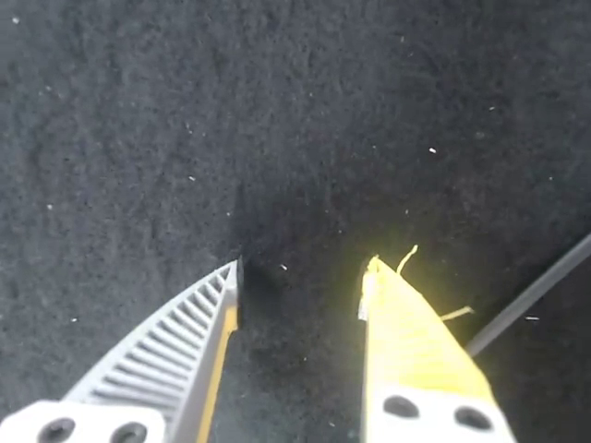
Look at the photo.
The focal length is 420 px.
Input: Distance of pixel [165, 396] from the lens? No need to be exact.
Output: 7cm.
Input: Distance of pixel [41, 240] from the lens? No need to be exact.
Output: 12cm.
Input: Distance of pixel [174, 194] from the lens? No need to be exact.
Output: 12cm.
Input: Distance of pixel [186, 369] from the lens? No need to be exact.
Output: 8cm.
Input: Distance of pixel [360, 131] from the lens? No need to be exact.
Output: 12cm.
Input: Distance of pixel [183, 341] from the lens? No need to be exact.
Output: 9cm.
